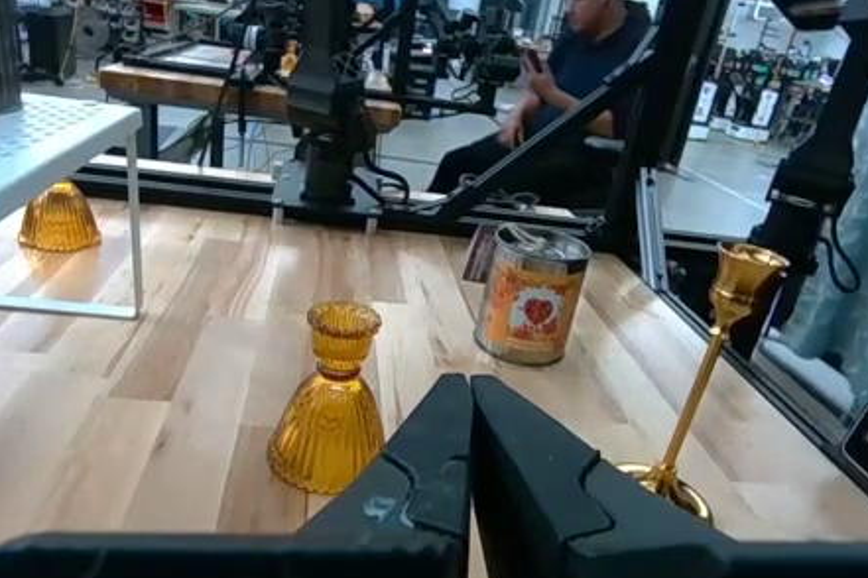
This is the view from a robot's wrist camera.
> gripper aperture needed for the orange label in m?
Approximately 0.064 m.
> For this photo, is the gold candle stick holder at (750, 264) or the orange label closer to the camera?
The gold candle stick holder.
